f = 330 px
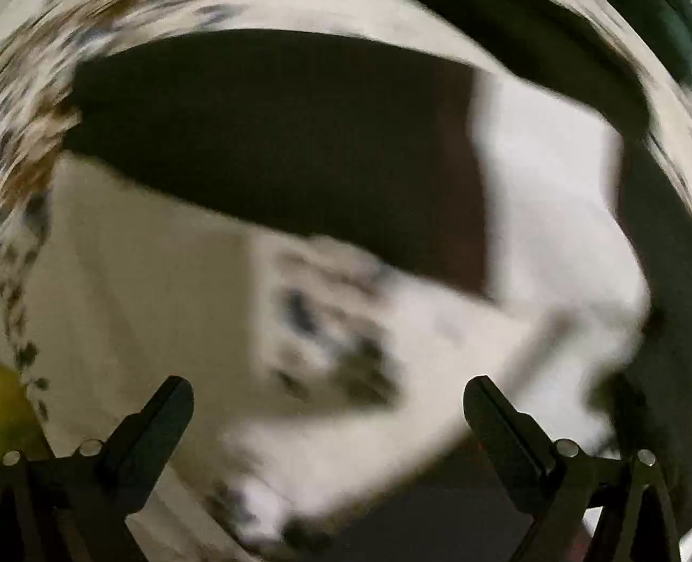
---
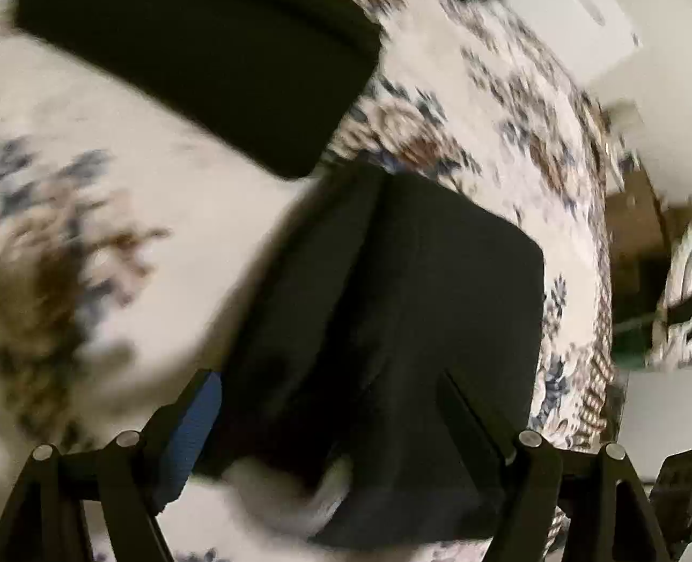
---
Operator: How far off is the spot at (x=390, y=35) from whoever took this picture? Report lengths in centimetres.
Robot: Looks like 37.0 centimetres.
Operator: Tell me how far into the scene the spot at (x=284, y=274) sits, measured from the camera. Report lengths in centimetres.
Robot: Roughly 22.4 centimetres from the viewpoint.
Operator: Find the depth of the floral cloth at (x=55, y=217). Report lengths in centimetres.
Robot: Somewhere near 16.3 centimetres.
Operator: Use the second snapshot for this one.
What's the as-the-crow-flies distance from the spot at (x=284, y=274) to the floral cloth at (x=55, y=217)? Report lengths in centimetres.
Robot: About 17.9 centimetres apart.
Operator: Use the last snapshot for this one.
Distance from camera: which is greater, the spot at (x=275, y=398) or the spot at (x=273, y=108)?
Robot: The more distant is the spot at (x=273, y=108).
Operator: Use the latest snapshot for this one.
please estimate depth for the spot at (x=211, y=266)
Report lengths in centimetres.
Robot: Approximately 21.9 centimetres.
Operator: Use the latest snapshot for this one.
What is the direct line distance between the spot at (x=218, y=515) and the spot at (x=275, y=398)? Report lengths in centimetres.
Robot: Estimated: 11.2 centimetres.
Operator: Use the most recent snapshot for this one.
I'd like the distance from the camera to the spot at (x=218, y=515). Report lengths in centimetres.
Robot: 18.7 centimetres, roughly.
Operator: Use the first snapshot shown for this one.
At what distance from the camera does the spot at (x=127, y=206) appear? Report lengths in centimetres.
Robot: It's roughly 18.5 centimetres from the lens.
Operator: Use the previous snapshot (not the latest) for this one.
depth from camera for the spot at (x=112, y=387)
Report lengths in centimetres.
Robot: 16.1 centimetres.
